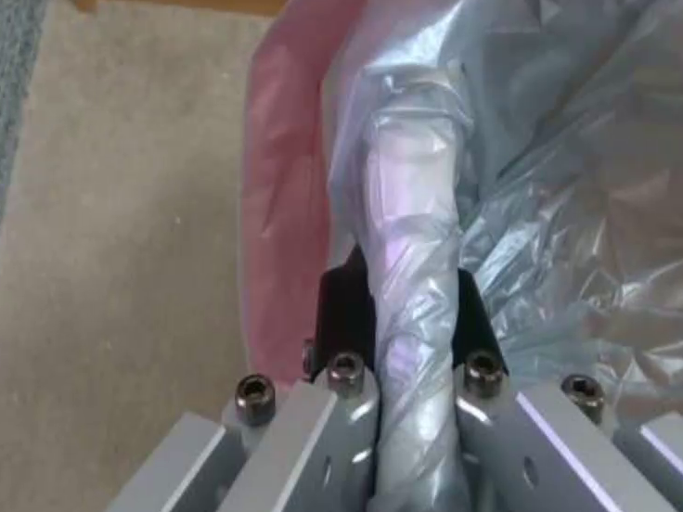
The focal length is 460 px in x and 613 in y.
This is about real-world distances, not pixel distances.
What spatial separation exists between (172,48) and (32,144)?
136mm

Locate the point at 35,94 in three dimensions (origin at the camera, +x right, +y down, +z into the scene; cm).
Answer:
(-26.8, -10.7, 39.8)

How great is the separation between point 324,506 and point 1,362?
1.166 ft

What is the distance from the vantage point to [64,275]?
1.192ft

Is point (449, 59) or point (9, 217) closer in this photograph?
point (449, 59)

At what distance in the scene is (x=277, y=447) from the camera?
3.10 inches

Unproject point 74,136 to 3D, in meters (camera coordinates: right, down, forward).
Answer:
(-0.231, -0.078, 0.394)

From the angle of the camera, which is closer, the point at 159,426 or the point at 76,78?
the point at 159,426

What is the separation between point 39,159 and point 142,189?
0.086 metres

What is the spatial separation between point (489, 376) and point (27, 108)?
441 millimetres

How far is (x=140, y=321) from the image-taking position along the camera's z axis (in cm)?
36.4

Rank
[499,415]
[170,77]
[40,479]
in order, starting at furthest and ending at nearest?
1. [170,77]
2. [40,479]
3. [499,415]

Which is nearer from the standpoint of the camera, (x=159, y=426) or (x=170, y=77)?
(x=159, y=426)

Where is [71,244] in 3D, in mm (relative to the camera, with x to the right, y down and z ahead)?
(-219, -7, 371)

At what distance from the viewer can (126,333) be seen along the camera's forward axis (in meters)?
0.360

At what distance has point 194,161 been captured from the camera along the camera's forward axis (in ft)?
1.336

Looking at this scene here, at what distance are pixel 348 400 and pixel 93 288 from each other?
0.334m

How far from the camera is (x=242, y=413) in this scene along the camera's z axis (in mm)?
95

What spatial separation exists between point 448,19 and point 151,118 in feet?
1.169

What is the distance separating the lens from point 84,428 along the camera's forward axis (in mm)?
337

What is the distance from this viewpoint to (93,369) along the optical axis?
13.73 inches

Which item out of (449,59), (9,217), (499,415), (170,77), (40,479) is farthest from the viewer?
(170,77)

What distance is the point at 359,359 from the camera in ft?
0.322
